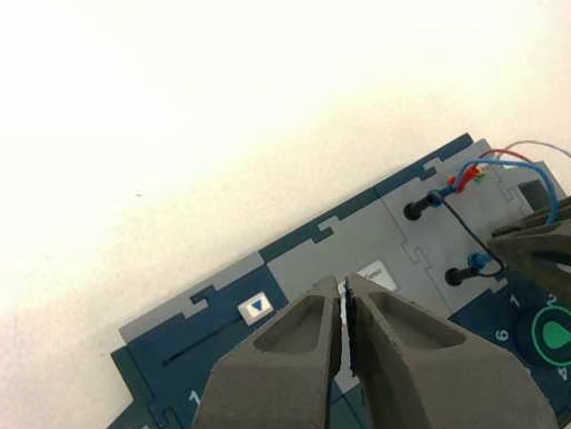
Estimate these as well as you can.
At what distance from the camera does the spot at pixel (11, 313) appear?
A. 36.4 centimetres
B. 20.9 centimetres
A

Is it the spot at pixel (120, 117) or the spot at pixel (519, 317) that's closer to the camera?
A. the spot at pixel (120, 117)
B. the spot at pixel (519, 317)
B

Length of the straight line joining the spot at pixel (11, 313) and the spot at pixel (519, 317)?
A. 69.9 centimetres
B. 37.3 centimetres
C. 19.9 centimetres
B

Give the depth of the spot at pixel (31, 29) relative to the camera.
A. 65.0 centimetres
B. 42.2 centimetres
B

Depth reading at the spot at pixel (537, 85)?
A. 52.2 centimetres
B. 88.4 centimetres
A

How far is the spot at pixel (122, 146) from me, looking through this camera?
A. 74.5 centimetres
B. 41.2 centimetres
B

